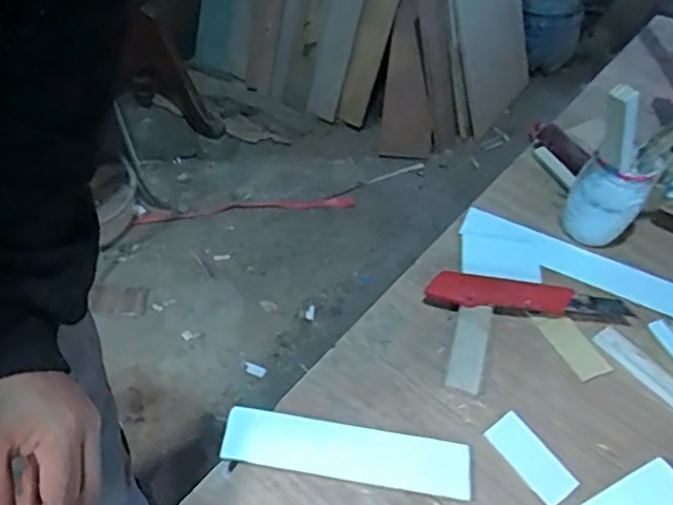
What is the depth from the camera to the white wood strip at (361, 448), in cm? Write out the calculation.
Edges: (224, 432), (470, 473)
Actual size parallel to the image plane ≈ 19.2 cm
Apparent size = √((470 - 224)² + (473 - 432)²) = 249 px
Focal length ≈ 620 px
Distance from the camera = focal length × actual size / apparent size = 620 × 19.2 / 249 = 47.8 cm
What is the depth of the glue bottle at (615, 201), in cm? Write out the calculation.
Edges: (564, 232), (658, 171)
Actual size parallel to the image plane ≈ 11.2 cm
Apparent size = √((658 - 564)² + (232 - 171)²) = 112 px
Distance from the camera = focal length × actual size / apparent size = 620 × 11.2 / 112 = 62.0 cm
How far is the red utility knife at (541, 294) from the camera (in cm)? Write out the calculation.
Edges: (424, 289), (625, 305)
Actual size parallel to the image plane ≈ 18.5 cm
Apparent size = √((625 - 424)² + (305 - 289)²) = 202 px
Distance from the camera = focal length × actual size / apparent size = 620 × 18.5 / 202 = 56.8 cm
